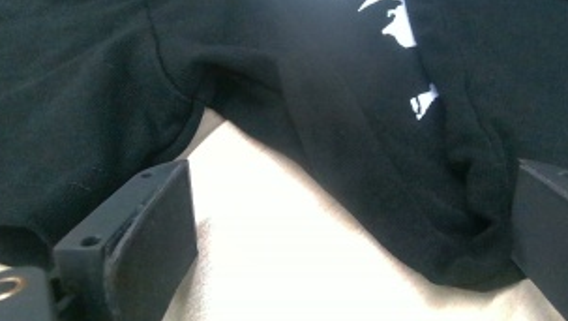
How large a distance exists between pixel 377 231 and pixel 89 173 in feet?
0.219

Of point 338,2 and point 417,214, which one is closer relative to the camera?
point 417,214

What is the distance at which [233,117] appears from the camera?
107 millimetres

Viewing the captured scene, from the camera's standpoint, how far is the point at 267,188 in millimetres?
95

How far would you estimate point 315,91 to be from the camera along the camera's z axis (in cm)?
10.7

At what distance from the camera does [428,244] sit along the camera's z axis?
8.4cm

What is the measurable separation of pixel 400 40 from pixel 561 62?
51 mm

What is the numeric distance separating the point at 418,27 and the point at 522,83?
3.9cm

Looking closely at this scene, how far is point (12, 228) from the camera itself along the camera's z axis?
9.6cm

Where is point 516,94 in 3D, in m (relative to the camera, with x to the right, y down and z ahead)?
(0.066, -0.019, 0.111)

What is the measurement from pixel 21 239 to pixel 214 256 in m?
0.044

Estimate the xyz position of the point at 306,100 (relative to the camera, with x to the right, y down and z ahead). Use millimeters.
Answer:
(6, -16, 105)

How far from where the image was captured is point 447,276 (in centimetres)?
8.1

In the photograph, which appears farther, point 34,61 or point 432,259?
point 34,61

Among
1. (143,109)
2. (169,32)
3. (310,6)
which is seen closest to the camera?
(143,109)

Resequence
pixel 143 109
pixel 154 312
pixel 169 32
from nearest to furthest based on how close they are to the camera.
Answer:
pixel 154 312, pixel 143 109, pixel 169 32

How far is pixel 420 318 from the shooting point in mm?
79

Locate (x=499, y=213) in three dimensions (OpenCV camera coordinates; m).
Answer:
(0.047, 0.011, 0.086)

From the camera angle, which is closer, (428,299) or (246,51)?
(428,299)

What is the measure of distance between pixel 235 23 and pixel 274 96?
4.0 centimetres

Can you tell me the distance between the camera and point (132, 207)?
0.073m

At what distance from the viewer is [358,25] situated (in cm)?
14.1
